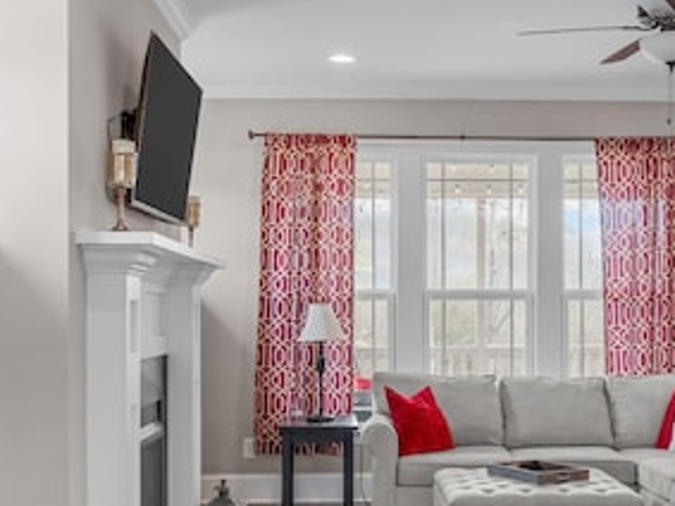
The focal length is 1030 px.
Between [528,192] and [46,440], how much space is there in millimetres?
4414

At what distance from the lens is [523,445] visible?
6.08m

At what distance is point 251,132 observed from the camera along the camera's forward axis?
691 centimetres

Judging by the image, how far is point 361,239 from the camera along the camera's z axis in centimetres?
703

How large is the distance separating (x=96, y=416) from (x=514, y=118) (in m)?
4.26

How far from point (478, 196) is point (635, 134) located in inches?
45.4

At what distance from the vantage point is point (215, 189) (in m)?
6.92

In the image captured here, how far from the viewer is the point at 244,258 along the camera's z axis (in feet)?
22.6

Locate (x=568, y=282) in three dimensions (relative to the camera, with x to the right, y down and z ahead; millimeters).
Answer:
(1587, 204, 6990)

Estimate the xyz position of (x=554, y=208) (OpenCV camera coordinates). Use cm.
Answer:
(149, -30, 700)

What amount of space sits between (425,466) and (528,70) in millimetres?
2555

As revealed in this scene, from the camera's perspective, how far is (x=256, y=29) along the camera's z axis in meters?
5.61

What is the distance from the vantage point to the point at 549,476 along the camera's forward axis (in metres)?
4.65

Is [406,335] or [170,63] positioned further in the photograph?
[406,335]

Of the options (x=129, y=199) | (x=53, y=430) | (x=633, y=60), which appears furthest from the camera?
(x=633, y=60)

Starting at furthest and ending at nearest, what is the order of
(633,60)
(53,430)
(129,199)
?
(633,60), (129,199), (53,430)

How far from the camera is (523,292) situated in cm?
700

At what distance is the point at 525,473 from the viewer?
471 cm

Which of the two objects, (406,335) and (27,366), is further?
(406,335)

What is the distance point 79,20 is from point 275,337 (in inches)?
137

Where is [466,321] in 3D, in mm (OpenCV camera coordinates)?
(884, 466, 7012)

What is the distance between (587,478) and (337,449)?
7.76 ft

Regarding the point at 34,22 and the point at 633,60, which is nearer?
the point at 34,22
